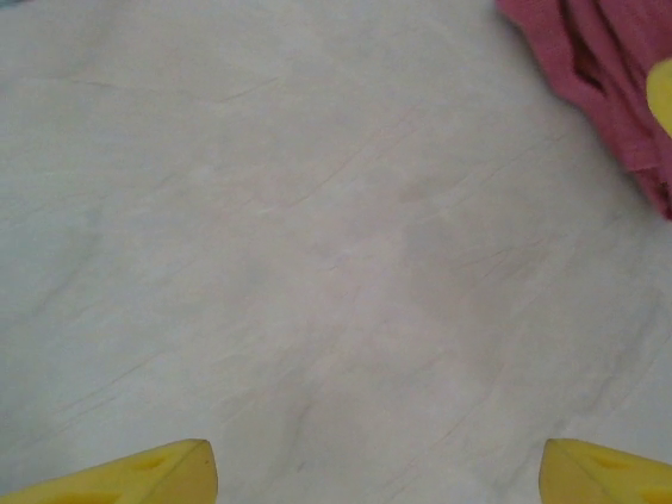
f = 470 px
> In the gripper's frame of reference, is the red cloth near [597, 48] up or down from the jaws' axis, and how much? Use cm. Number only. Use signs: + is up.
7.9
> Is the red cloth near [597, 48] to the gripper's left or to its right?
right
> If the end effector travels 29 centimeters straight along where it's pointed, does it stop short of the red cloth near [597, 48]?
no
